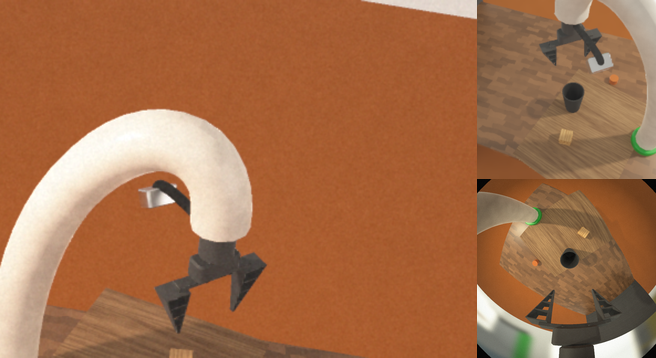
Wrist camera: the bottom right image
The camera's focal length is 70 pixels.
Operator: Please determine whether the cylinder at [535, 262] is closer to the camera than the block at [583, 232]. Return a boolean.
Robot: false
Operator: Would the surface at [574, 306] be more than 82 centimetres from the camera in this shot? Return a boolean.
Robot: false
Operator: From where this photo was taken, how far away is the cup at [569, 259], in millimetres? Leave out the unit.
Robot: 333
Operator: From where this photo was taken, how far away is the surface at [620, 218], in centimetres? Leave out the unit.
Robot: 75
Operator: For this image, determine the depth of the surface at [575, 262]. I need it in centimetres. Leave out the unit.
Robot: 28
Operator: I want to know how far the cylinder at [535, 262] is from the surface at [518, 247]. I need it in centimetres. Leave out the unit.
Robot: 14
